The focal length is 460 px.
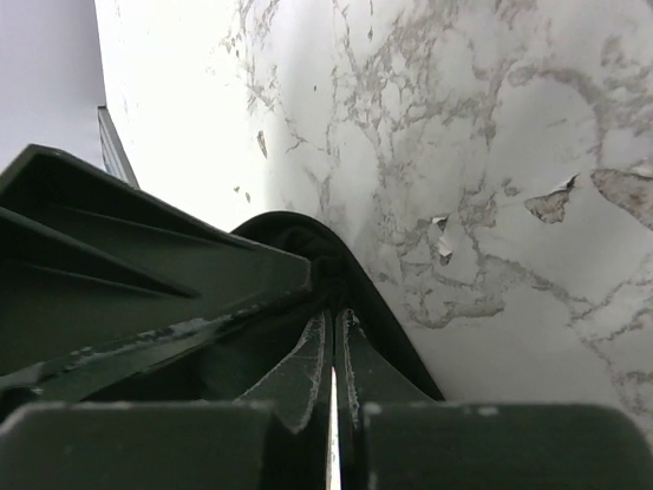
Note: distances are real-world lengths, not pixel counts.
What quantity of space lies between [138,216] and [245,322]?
0.04 m

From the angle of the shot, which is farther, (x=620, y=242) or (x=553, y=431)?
(x=620, y=242)

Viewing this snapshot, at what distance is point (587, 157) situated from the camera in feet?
0.25

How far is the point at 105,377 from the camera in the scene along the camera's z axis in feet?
0.34

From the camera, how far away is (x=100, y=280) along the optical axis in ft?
0.39

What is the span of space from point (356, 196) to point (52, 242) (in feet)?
0.26

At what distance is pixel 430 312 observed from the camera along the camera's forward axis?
4.73 inches

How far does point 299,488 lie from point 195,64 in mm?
227

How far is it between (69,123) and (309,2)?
530mm

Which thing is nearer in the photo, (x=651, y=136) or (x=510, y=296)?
(x=651, y=136)

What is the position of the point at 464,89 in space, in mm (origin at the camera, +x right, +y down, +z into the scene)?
(29, -33, 96)

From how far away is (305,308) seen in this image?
146 millimetres

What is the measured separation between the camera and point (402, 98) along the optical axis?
11.3 centimetres

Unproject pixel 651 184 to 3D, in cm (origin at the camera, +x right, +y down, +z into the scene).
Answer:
(5.0, -0.9, 6.9)

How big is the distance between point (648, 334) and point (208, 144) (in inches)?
8.54

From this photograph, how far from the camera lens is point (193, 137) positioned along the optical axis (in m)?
0.27

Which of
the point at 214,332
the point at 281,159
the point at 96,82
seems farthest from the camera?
the point at 96,82

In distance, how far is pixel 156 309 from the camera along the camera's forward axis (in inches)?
4.65

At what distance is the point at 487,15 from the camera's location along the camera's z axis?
3.45 inches

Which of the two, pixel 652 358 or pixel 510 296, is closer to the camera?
pixel 652 358

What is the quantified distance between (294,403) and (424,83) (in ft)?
0.24

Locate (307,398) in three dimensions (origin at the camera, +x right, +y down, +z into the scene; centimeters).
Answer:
(-0.3, 2.7, 8.0)

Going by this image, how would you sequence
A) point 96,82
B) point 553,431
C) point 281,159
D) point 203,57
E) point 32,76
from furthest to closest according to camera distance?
point 96,82 → point 32,76 → point 203,57 → point 281,159 → point 553,431
